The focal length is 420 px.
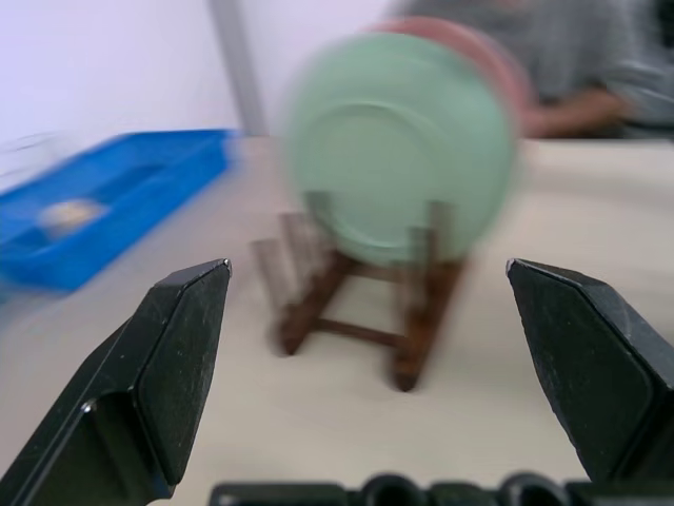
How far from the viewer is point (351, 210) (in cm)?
33.8

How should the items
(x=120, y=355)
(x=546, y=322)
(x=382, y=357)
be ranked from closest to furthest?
(x=120, y=355) → (x=546, y=322) → (x=382, y=357)

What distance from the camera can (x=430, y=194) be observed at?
29.5 cm

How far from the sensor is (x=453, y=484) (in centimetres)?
5.6

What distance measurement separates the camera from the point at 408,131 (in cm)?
27.6

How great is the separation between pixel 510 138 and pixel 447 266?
4.49 inches

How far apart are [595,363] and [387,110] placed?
23.3 centimetres

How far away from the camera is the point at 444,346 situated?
0.31 meters

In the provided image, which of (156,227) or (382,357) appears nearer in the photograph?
(382,357)

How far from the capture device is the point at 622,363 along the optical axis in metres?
0.07

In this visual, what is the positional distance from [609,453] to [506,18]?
38.90 inches

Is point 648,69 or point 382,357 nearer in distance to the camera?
point 382,357

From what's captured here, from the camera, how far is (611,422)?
0.221 ft

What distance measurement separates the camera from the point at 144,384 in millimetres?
61

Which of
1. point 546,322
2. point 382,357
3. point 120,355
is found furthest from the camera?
point 382,357

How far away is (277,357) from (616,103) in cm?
91.5

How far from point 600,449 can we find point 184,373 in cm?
7.2

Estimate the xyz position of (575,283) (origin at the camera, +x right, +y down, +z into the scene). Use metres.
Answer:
(0.046, 0.005, 0.080)

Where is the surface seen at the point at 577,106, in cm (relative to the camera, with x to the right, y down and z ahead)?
(51.0, -31.7, 86.9)

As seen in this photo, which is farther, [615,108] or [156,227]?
[615,108]

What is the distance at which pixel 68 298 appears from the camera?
1.470 ft

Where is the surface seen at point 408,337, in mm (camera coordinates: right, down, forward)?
(50, 57, 291)

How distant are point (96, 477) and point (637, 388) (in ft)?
0.26
